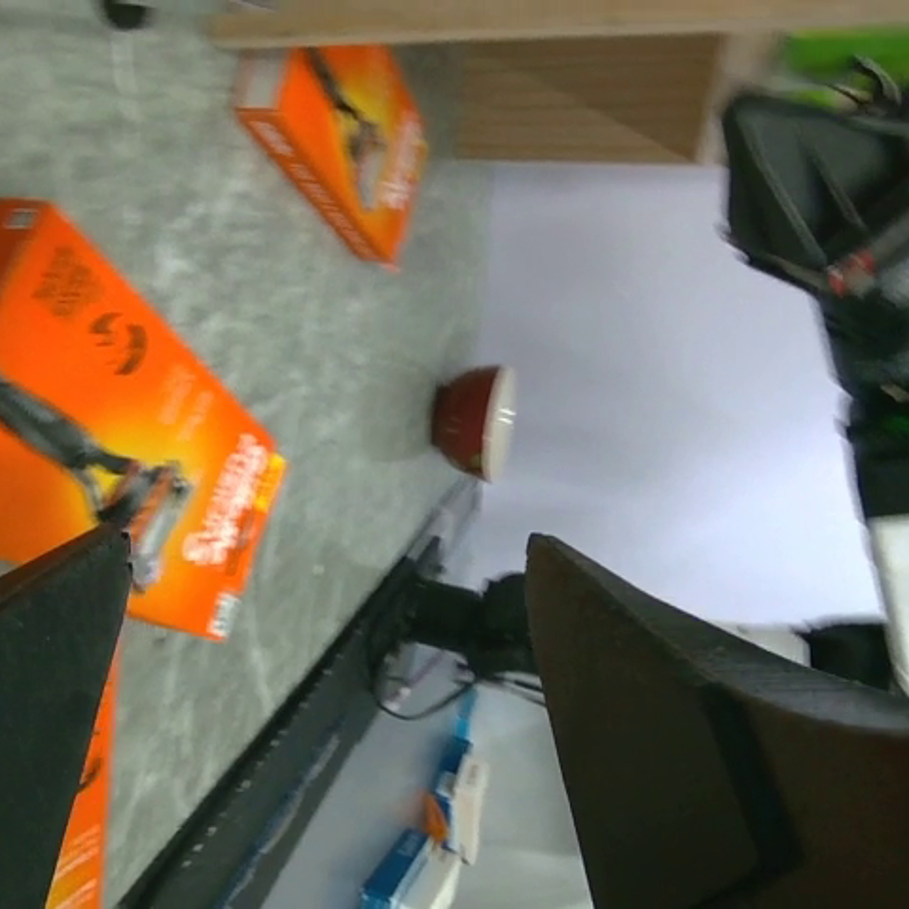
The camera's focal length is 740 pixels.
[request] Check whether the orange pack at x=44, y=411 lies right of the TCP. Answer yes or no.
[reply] No.
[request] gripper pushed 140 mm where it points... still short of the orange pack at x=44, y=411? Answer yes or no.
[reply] No.
